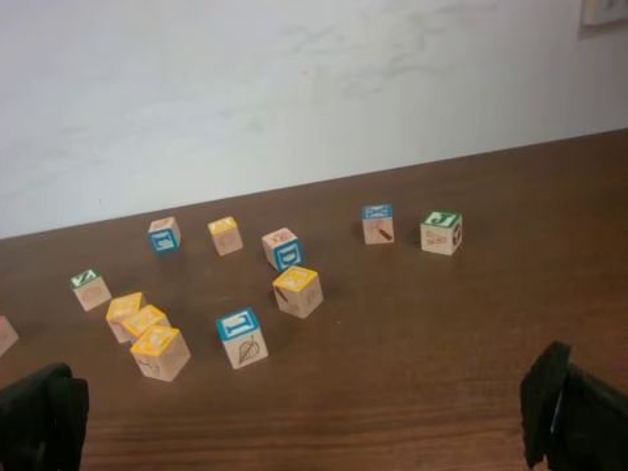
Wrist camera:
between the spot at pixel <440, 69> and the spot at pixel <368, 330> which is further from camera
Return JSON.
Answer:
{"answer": "spot at pixel <440, 69>"}
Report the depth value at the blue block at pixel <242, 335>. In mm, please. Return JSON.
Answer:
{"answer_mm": 324}
